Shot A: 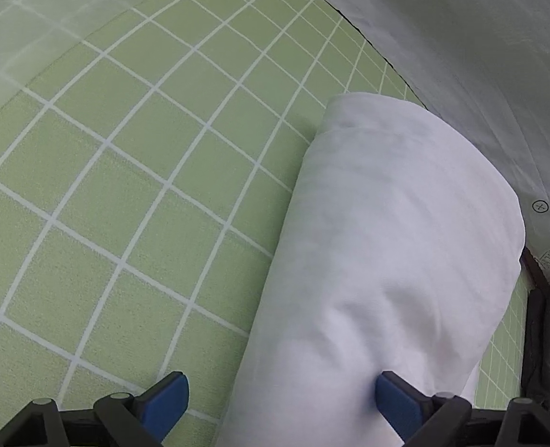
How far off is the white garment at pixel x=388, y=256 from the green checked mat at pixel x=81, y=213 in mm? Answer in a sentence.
The Euclidean distance from the green checked mat at pixel x=81, y=213 to the white garment at pixel x=388, y=256 measures 135 millimetres.
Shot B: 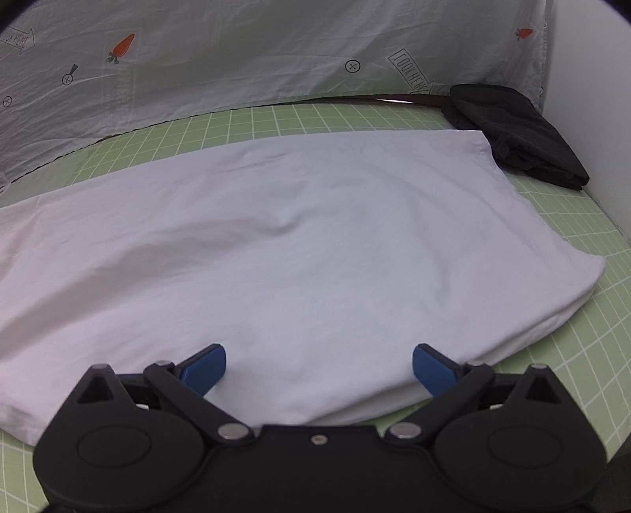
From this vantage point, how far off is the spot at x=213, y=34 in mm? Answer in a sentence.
From the viewpoint of this photo, the spot at x=213, y=34 is 361 millimetres away.
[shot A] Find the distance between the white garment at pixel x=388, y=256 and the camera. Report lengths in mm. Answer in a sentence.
The distance from the camera to the white garment at pixel x=388, y=256 is 153 millimetres.
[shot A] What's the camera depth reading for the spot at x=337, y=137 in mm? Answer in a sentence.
The picture puts the spot at x=337, y=137 at a depth of 181 millimetres.
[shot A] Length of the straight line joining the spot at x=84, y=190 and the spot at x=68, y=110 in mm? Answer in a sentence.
The straight-line distance between the spot at x=84, y=190 and the spot at x=68, y=110 is 45 millimetres.
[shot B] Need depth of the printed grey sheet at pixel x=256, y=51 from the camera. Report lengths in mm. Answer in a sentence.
From where the picture was taken, the printed grey sheet at pixel x=256, y=51 is about 408 millimetres away.
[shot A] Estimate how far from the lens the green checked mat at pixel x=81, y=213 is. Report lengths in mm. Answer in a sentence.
The estimated depth of the green checked mat at pixel x=81, y=213 from the camera is 140 millimetres.
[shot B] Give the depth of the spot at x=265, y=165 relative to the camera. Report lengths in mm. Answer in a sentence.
The z-distance from the camera to the spot at x=265, y=165 is 309 millimetres.
